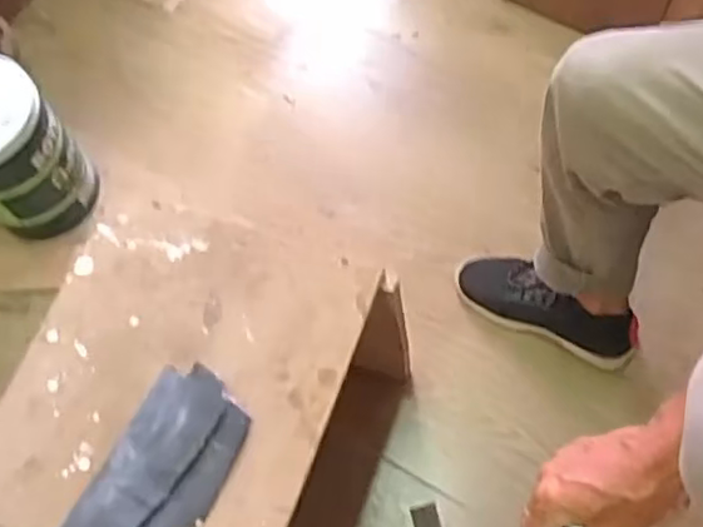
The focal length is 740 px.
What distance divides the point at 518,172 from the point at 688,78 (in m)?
0.710

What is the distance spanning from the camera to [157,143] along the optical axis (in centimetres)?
124.5

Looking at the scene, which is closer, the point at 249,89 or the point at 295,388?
the point at 295,388

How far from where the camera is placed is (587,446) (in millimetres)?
500

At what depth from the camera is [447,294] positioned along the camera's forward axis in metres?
1.102

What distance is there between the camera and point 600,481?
18.25 inches

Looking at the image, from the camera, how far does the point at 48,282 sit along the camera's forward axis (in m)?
1.196

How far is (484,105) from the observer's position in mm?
1282

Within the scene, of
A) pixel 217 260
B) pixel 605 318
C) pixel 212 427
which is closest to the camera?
pixel 212 427

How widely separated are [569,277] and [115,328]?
1.663 feet

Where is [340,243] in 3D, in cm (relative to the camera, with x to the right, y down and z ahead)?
(-1.3, -2.7, 115.5)

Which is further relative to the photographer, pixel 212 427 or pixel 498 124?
pixel 498 124

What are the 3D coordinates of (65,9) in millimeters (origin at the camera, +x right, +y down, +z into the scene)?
(-506, -452, 1421)

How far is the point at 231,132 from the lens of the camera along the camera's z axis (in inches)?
49.81

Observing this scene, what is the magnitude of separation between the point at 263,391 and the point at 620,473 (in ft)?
1.187

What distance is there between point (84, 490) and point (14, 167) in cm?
55.5

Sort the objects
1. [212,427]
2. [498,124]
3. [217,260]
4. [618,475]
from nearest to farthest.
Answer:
[618,475], [212,427], [217,260], [498,124]

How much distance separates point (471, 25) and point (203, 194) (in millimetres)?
564

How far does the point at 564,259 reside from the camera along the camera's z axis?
85.2 centimetres

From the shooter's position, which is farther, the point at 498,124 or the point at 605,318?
the point at 498,124

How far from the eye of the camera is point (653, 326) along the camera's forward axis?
42.25 inches

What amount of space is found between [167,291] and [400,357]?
0.404m

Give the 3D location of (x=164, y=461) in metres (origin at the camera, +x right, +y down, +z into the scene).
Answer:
(-0.168, 0.183, 0.683)
